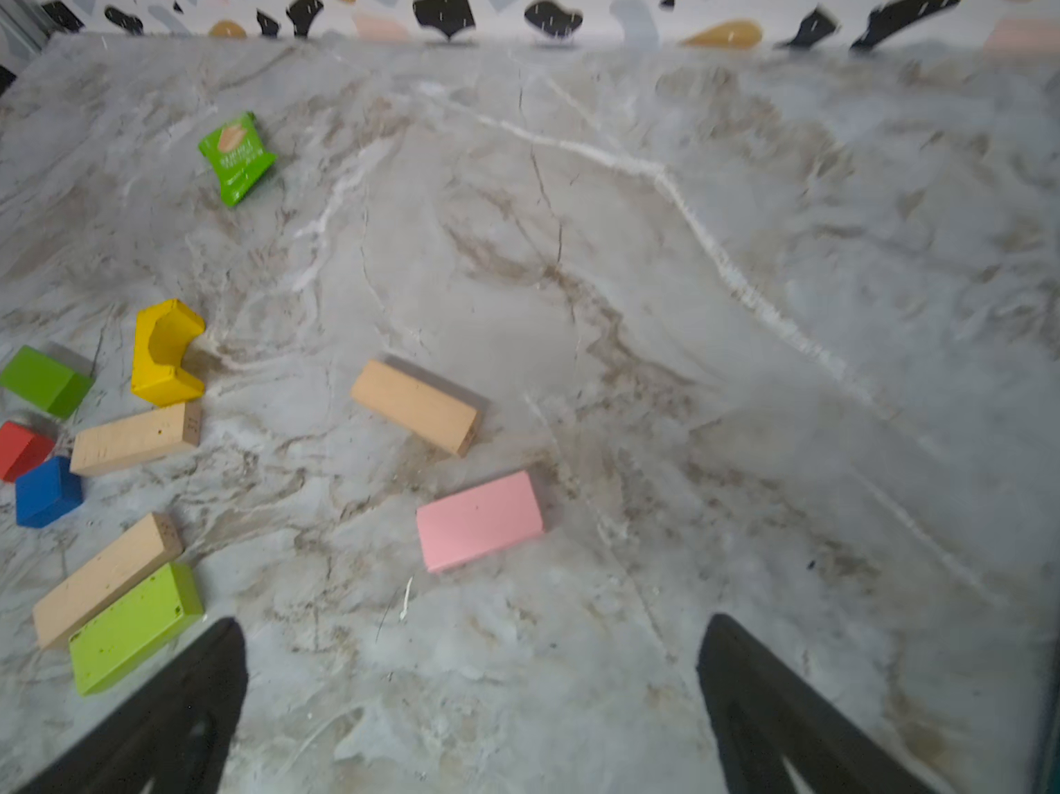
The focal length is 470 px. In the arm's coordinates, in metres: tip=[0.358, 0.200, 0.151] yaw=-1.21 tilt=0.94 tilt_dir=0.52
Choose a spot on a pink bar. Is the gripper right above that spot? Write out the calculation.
Pink bar: at (486, 518)
Going straight down, the gripper lands at: (532, 625)
Gap right in the picture ≈ -0.019 m
Gap up in the picture ≈ 0.043 m
Picture right, in the arm's axes = (cos(yaw), sin(yaw)) = (cos(-1.21), sin(-1.21)) = (0.353, -0.936)
Picture up, in the arm's axes = (-sin(yaw), cos(yaw)) = (0.936, 0.353)
Move = gap right * picture right + gap up * picture up = -0.019 * (0.353, -0.936) + 0.043 * (0.936, 0.353) = (0.034, 0.033) m
New position = tip + move = (0.358, 0.200) + (0.034, 0.033) = (0.392, 0.233) m
Distance to move = sqrt(0.034^2 + 0.033^2) = 0.047 m
Lined up (within 0.02 m)? 0.047 >= 0.02, so no
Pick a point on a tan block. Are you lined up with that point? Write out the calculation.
Tan block: at (149, 544)
Going straight down, the gripper lands at: (532, 625)
Gap right in the picture ≈ -0.206 m
Gap up in the picture ≈ 0.038 m
Picture right, in the arm's axes = (cos(yaw), sin(yaw)) = (cos(-1.21), sin(-1.21)) = (0.353, -0.936)
Picture up, in the arm's axes = (-sin(yaw), cos(yaw)) = (0.936, 0.353)
Move = gap right * picture right + gap up * picture up = -0.206 * (0.353, -0.936) + 0.038 * (0.936, 0.353) = (-0.037, 0.206) m
New position = tip + move = (0.358, 0.200) + (-0.037, 0.206) = (0.321, 0.406) m
Distance to move = sqrt((-0.037)^2 + 0.206^2) = 0.209 m
Lined up (within 0.02 m)? 0.209 >= 0.02, so no
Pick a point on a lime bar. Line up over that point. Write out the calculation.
Lime bar: at (158, 608)
Going straight down, the gripper lands at: (532, 625)
Gap right in the picture ≈ -0.191 m
Gap up in the picture ≈ 0.008 m
Picture right, in the arm's axes = (cos(yaw), sin(yaw)) = (cos(-1.21), sin(-1.21)) = (0.353, -0.936)
Picture up, in the arm's axes = (-sin(yaw), cos(yaw)) = (0.936, 0.353)
Move = gap right * picture right + gap up * picture up = -0.191 * (0.353, -0.936) + 0.008 * (0.936, 0.353) = (-0.060, 0.182) m
New position = tip + move = (0.358, 0.200) + (-0.060, 0.182) = (0.298, 0.382) m
Distance to move = sqrt((-0.060)^2 + 0.182^2) = 0.192 m
Lined up to begin with (within 0.02 m)? 0.192 >= 0.02, so no
